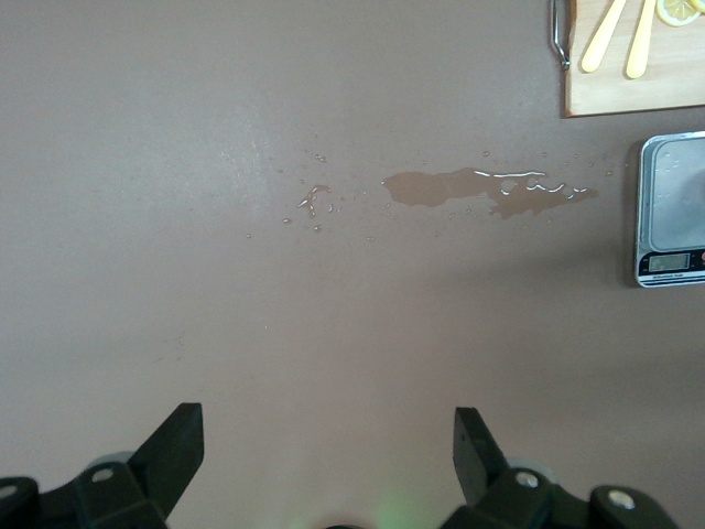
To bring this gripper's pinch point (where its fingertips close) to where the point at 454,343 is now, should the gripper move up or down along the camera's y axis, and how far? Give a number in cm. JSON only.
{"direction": "down", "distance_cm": 4.6}

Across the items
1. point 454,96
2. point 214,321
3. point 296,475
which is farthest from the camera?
point 296,475

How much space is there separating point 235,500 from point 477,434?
2.241ft

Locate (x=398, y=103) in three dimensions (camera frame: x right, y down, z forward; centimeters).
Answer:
(5.5, -21.7, 55.5)

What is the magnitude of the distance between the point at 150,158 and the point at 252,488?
0.523m

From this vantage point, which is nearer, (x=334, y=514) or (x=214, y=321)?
(x=214, y=321)

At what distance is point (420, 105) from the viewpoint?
556mm

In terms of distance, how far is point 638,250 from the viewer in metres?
0.575

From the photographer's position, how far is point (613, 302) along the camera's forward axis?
0.614 metres

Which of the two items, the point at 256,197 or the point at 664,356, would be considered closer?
the point at 256,197

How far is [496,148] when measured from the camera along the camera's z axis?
568 mm

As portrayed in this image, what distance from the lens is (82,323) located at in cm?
61.8

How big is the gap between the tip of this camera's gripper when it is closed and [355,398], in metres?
0.498

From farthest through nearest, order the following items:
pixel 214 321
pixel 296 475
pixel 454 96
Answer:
pixel 296 475
pixel 214 321
pixel 454 96

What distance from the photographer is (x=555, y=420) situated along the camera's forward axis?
0.653 meters

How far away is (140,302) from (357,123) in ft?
1.300

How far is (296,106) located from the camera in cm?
55.5

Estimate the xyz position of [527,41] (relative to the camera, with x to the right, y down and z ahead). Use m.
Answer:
(0.218, -0.290, 0.539)

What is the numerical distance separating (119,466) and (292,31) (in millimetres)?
555

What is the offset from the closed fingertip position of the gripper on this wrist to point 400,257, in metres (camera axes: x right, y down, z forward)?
(0.072, -0.079, 0.435)

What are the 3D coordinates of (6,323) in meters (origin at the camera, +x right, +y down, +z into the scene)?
(-0.510, 0.079, 0.617)

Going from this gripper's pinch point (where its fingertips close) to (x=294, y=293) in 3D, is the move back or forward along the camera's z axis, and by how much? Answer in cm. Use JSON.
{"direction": "forward", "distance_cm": 44.6}

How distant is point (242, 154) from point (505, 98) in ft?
1.158

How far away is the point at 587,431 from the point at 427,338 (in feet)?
0.974

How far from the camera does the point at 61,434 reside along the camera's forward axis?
0.657 meters

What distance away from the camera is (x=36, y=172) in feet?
1.873

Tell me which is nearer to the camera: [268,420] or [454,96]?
[454,96]
